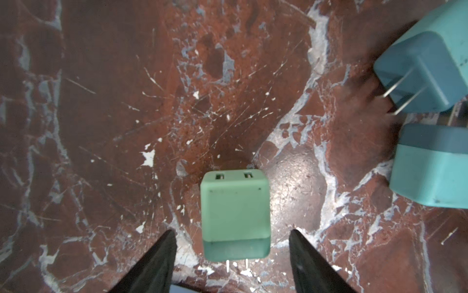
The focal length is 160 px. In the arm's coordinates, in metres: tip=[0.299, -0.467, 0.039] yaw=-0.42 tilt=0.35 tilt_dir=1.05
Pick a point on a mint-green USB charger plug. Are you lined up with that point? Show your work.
Mint-green USB charger plug: pixel (235, 210)
Spot straight below the gripper: (231, 237)
Offset right in the picture ≈ 0.002 m
Offset up in the picture ≈ 0.015 m
Picture right, in the arm's axes = (cos(yaw), sin(yaw)) = (cos(-0.42), sin(-0.42)) = (0.913, -0.408)
Picture up, in the arm's axes = (-sin(yaw), cos(yaw)) = (0.408, 0.913)
Move = offset right × picture right + offset up × picture up = 0.002 × (0.913, -0.408) + 0.015 × (0.408, 0.913) = (0.008, 0.013) m
New position = tip + move = (0.299, -0.467) + (0.008, 0.013) = (0.307, -0.454) m
Distance to move = √(0.008² + 0.013²) = 0.015 m
Lined up (within 0.02 m)? 0.015 < 0.02, so yes
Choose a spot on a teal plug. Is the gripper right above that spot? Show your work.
Teal plug: pixel (428, 68)
Spot straight below the gripper: (231, 237)
Offset right in the picture ≈ 0.103 m
Offset up in the picture ≈ 0.088 m
Picture right, in the arm's axes = (cos(yaw), sin(yaw)) = (cos(-0.42), sin(-0.42)) = (0.913, -0.408)
Picture up, in the arm's axes = (-sin(yaw), cos(yaw)) = (0.408, 0.913)
Move = offset right × picture right + offset up × picture up = 0.103 × (0.913, -0.408) + 0.088 × (0.408, 0.913) = (0.130, 0.038) m
New position = tip + move = (0.299, -0.467) + (0.130, 0.038) = (0.429, -0.429) m
Distance to move = √(0.130² + 0.038²) = 0.135 m
Lined up (within 0.02 m)? 0.135 ≥ 0.02, so no
